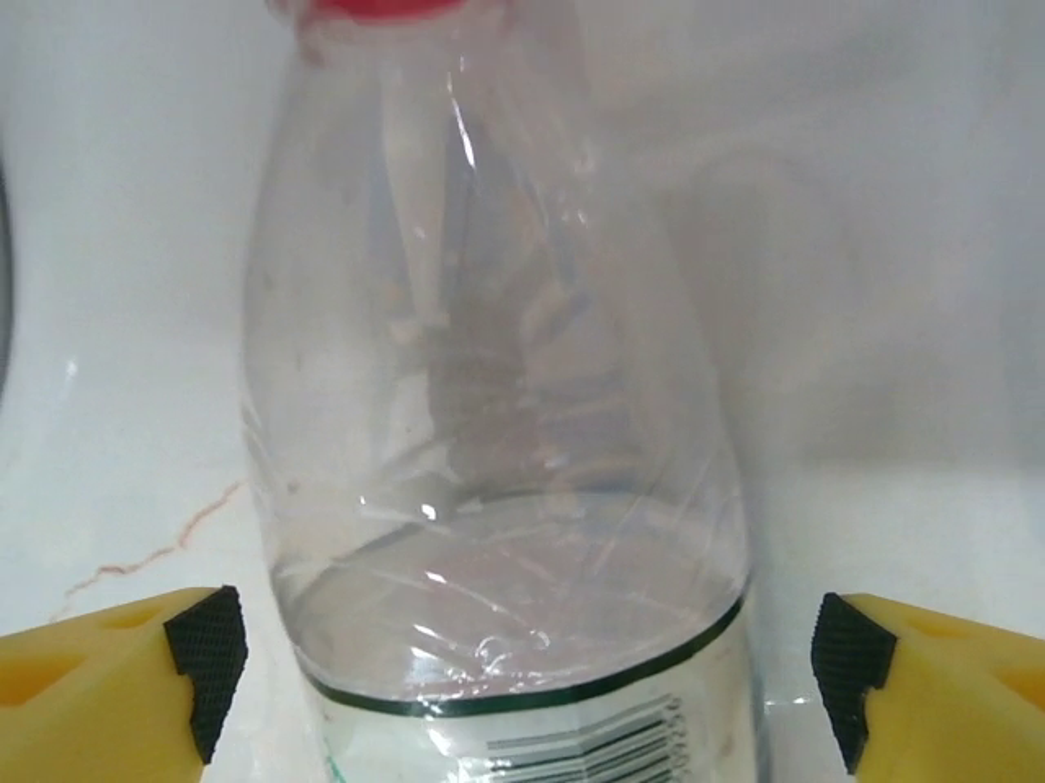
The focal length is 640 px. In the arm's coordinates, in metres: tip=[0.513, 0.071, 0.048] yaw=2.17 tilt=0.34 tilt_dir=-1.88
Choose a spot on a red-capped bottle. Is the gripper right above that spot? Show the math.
Red-capped bottle: at (490, 408)
Going straight down, the gripper lands at: (551, 560)
Gap right in the picture ≈ -0.013 m
Gap up in the picture ≈ 0.025 m
Picture right, in the arm's axes = (cos(yaw), sin(yaw)) = (cos(2.17), sin(2.17)) = (-0.564, 0.826)
Picture up, in the arm's axes = (-sin(yaw), cos(yaw)) = (-0.826, -0.564)
Move = gap right × picture right + gap up × picture up = -0.013 × (-0.564, 0.826) + 0.025 × (-0.826, -0.564) = (-0.013, -0.025) m
New position = tip + move = (0.513, 0.071) + (-0.013, -0.025) = (0.500, 0.046) m
Distance to move = √((-0.013)² + (-0.025)²) = 0.028 m
Lined up (within 0.02 m)? 0.028 ≥ 0.02, so no
